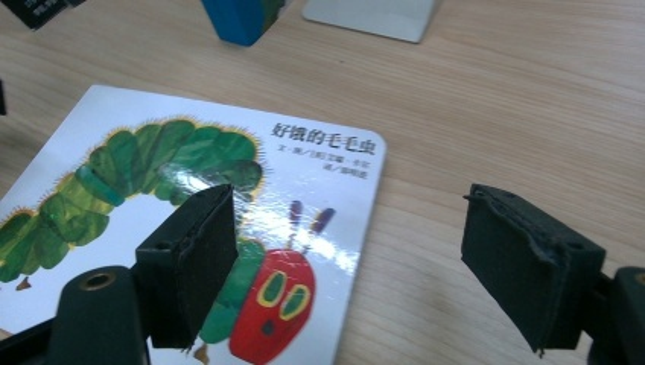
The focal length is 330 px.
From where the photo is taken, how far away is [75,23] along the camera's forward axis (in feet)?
0.853

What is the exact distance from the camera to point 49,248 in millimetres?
149

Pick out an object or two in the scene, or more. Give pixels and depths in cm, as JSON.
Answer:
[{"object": "cover", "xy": [152, 189], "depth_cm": 15.6}]

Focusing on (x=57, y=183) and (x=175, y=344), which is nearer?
(x=175, y=344)

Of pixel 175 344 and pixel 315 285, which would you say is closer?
pixel 175 344

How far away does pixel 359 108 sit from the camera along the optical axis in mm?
180

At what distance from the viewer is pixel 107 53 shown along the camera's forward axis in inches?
9.25

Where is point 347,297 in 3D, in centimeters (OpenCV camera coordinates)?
(1.0, 4.3, 12.4)

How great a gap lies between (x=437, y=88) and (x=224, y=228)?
14.1 centimetres

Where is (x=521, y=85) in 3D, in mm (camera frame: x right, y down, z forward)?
(104, -50, 171)

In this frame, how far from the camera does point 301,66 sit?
0.201m

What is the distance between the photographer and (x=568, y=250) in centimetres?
6.0

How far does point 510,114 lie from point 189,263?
0.535ft

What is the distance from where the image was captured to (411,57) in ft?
0.630

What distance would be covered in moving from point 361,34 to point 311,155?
0.100 metres

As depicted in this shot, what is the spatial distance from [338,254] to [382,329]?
33 millimetres

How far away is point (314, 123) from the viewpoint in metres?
0.164

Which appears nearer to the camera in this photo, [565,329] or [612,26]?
[565,329]
